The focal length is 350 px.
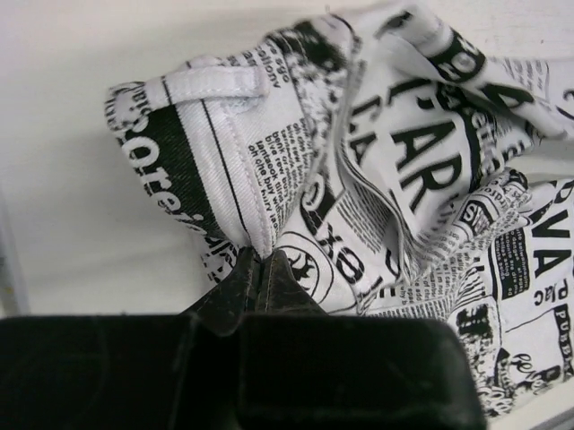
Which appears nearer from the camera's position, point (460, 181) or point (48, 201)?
point (48, 201)

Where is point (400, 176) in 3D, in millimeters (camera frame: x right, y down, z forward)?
(79, -28, 230)

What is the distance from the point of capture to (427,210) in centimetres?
24.1

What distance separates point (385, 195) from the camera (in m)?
0.223

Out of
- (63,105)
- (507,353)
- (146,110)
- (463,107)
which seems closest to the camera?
(146,110)

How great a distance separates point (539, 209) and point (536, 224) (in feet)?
0.046

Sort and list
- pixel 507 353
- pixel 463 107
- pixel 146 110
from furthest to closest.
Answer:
1. pixel 507 353
2. pixel 463 107
3. pixel 146 110

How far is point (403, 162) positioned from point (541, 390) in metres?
0.300

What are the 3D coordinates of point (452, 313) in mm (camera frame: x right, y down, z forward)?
(144, 79, 291)

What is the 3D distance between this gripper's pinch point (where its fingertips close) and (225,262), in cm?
7.6

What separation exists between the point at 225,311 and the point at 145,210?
0.155 metres

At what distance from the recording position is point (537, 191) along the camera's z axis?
1.015 ft

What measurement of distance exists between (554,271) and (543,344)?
0.072 m

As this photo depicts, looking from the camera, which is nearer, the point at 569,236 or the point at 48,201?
the point at 48,201

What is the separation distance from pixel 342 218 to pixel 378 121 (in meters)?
0.069

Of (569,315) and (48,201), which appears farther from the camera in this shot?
(569,315)

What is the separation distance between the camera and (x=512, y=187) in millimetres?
256

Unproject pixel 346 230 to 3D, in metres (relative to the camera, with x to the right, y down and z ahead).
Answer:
(0.040, 0.007, 0.210)

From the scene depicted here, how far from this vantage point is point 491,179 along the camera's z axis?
10.23 inches

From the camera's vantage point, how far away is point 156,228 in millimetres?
220

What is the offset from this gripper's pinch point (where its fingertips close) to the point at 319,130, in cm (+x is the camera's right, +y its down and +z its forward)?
(2.4, -5.8, 1.4)

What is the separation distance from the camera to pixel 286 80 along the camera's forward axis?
6.09 inches

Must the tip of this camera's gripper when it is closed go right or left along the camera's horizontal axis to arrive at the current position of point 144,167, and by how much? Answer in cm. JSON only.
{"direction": "left", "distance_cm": 4.5}

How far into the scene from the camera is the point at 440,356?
32 millimetres

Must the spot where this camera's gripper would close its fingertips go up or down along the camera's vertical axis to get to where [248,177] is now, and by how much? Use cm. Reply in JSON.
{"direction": "up", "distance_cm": 3.3}

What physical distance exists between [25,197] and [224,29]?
0.507 feet

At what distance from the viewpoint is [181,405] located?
39 millimetres
